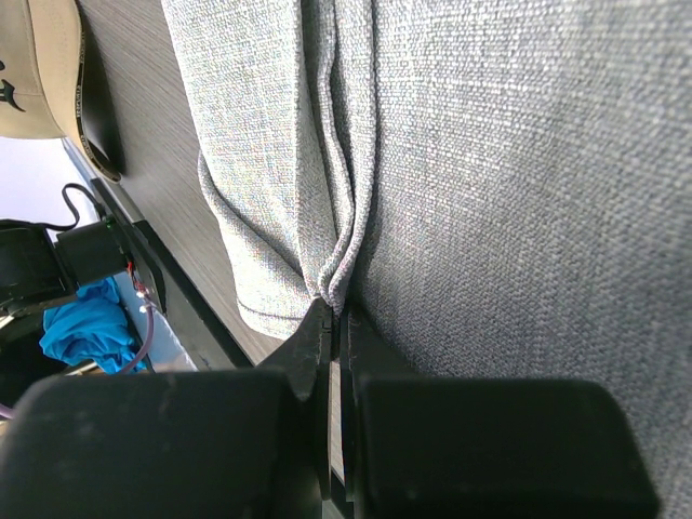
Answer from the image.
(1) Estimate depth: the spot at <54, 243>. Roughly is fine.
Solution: Roughly 436 millimetres from the viewpoint.
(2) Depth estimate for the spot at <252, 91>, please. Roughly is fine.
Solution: The camera is 137 millimetres from the spot at <252, 91>.
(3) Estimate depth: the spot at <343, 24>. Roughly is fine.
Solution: Close to 100 millimetres.
